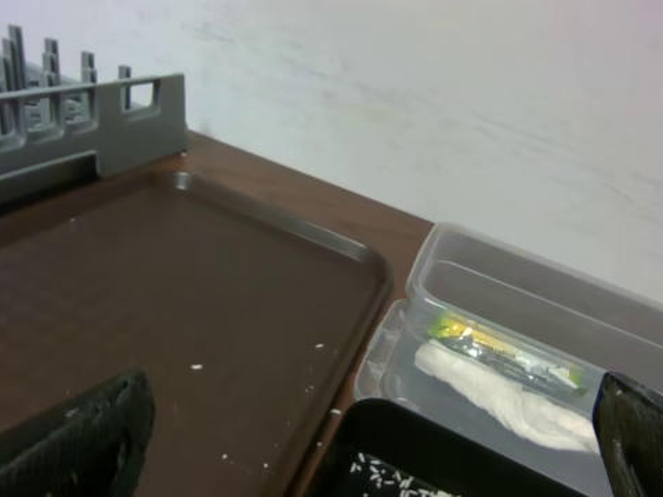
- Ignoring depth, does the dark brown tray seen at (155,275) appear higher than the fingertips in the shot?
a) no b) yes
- b)
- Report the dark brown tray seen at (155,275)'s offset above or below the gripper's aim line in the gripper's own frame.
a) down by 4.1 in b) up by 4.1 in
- a)
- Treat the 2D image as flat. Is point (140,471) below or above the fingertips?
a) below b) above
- a)
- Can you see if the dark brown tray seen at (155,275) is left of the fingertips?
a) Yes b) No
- a)
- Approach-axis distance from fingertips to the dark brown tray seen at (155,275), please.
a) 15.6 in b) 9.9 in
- b)
